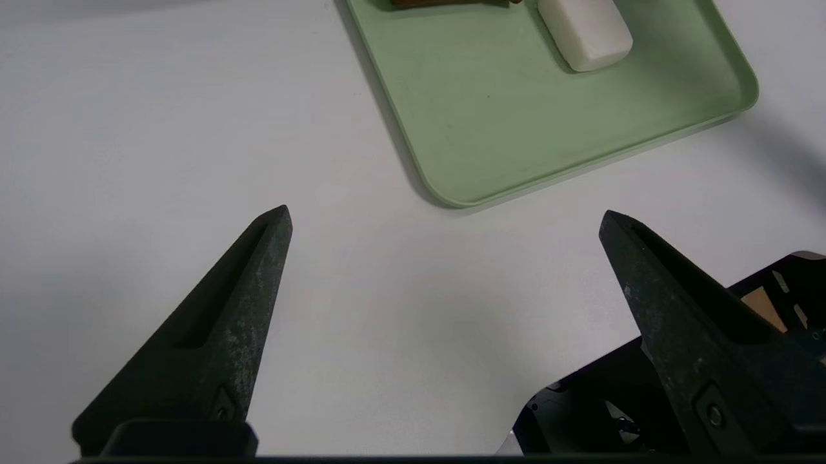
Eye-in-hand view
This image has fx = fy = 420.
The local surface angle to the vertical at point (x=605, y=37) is 88°.
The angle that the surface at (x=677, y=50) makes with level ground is 0°.
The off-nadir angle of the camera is 19°.
